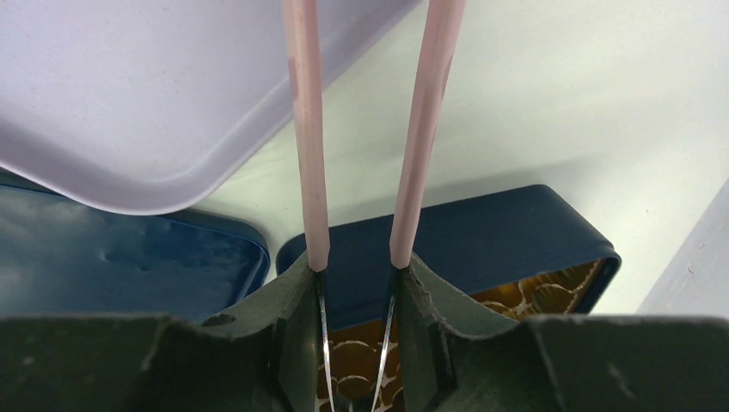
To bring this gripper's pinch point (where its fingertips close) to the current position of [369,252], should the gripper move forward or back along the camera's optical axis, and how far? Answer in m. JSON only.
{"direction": "forward", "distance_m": 0.038}

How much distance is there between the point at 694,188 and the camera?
292mm

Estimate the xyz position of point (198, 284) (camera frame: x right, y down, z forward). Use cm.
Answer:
(-8.7, 4.1, 19.5)

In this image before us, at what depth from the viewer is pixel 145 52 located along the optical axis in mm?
122

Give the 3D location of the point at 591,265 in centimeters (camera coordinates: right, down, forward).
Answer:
(13.3, 3.4, 21.5)

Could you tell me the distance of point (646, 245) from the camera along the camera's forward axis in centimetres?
33.2

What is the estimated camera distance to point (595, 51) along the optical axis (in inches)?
6.99

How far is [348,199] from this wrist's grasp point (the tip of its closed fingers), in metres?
0.048

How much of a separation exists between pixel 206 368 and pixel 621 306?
0.494 m

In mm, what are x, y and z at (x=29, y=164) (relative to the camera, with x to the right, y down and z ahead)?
(-114, -15, 126)

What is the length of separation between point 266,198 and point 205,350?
13.9 centimetres

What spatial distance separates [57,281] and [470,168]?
209 mm

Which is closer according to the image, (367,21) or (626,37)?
(367,21)

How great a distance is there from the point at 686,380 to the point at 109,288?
0.700ft

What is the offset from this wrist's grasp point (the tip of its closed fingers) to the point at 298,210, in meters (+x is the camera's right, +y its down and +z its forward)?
(-0.031, -0.015, 0.038)

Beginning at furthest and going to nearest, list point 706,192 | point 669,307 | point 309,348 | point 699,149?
point 669,307 > point 706,192 > point 699,149 > point 309,348

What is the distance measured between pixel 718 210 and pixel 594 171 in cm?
19.7

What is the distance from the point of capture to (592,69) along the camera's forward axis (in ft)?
0.605

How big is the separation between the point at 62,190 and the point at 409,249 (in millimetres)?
124

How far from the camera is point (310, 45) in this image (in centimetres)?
8.0

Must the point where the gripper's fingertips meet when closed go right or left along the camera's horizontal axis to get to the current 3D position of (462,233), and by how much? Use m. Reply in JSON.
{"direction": "right", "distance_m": 0.054}

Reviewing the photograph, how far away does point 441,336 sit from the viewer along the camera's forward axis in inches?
2.36

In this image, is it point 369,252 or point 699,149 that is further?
point 699,149

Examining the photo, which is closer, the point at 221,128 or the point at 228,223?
the point at 221,128

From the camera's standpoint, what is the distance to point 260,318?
0.242ft

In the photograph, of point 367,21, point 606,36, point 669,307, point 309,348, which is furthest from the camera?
point 669,307

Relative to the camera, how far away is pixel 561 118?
200 mm
